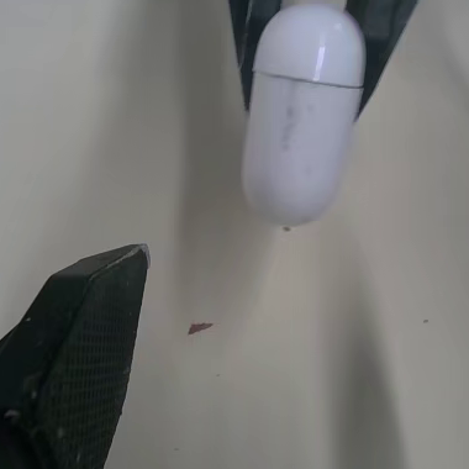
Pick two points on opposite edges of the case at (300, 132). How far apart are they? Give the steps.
Real size ≈ 4.3 cm
Edges: (289, 225), (317, 4)
Size in pixels = √((317 - 289)² + (225 - 4)²) = 223 px
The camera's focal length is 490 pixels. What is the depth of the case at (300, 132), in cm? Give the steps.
Distance from the camera = focal length × real size / size in pixels = 490 × 4.3 / 223 = 9.4 cm
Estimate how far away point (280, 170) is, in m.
0.089
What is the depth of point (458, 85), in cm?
21.8
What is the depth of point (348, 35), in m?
0.091
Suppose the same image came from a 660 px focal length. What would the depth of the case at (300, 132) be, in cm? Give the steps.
Distance from the camera = focal length × real size / size in pixels = 660 × 4.3 / 223 = 12.7 cm
